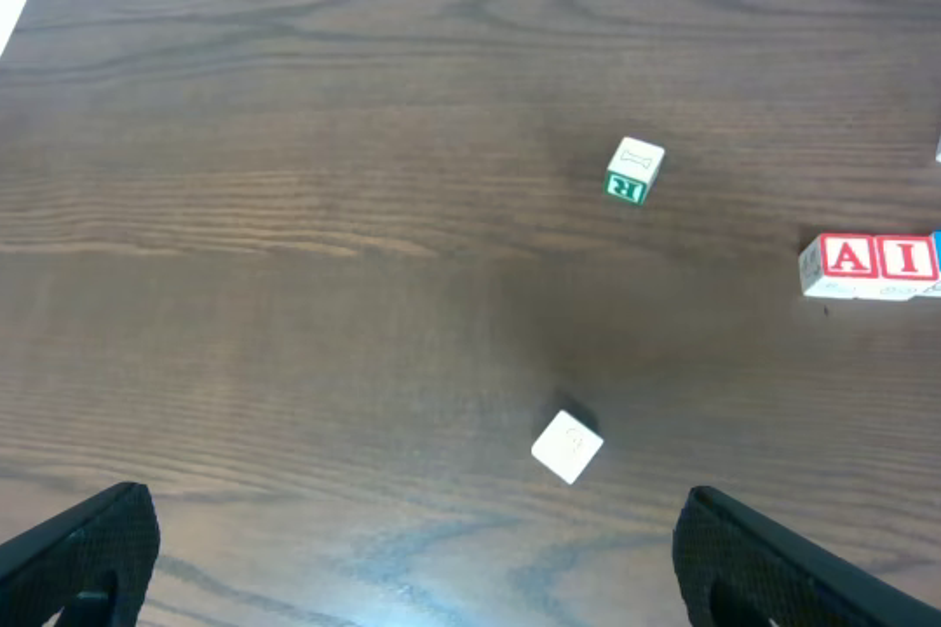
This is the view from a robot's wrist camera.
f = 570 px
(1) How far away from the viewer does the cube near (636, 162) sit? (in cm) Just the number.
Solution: 38.6
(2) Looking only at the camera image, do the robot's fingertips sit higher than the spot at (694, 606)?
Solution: yes
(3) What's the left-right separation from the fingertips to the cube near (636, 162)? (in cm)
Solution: right: 15.4
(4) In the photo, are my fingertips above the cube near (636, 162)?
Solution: no
